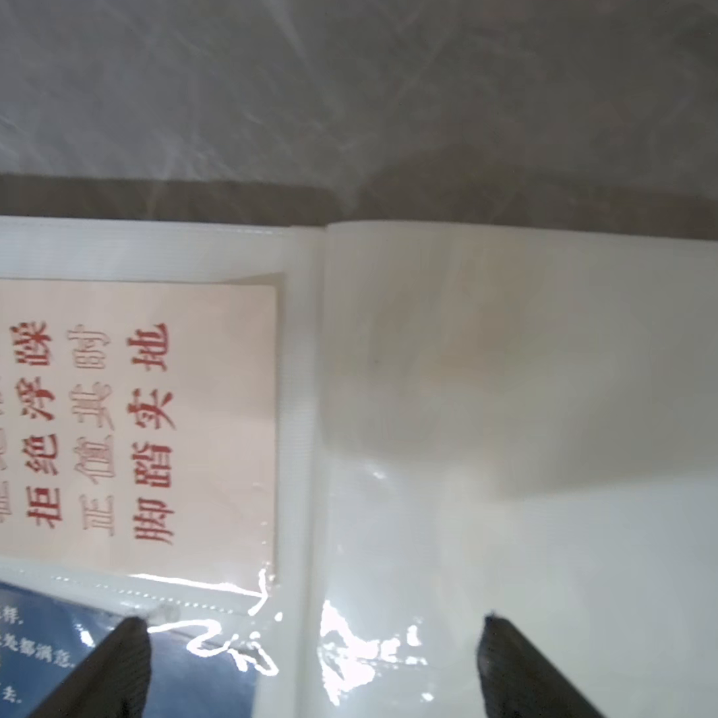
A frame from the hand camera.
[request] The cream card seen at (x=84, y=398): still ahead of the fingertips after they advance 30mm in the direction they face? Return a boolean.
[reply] true
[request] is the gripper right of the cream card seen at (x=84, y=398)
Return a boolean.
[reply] true
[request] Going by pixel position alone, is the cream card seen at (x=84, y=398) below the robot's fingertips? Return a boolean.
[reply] false
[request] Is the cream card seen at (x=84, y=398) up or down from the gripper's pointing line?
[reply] up
